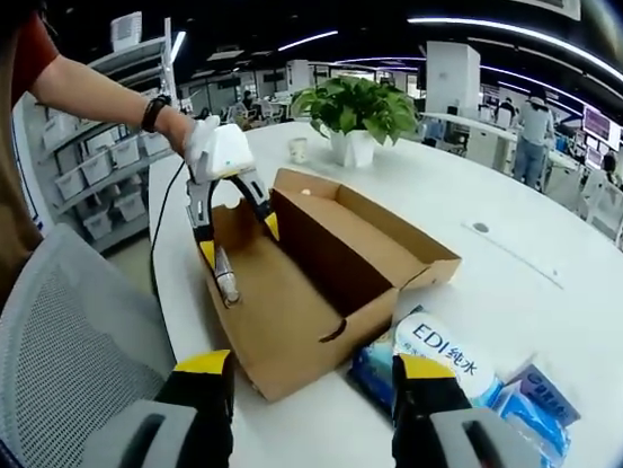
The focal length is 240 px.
depth at the spot at pixel (238, 51) - 437 centimetres.
distance from the tube at (222, 280) to the potted plant at (353, 116) - 51 centimetres.
the tube at (222, 280) distance to camera - 31 centimetres.
Distance (the spot at pixel (503, 332), the spot at pixel (238, 51)) - 657 centimetres.
distance the spot at pixel (442, 102) to the spot at pixel (259, 94) - 472 centimetres.
the potted plant at (353, 116) depth (from camera) - 57 centimetres.
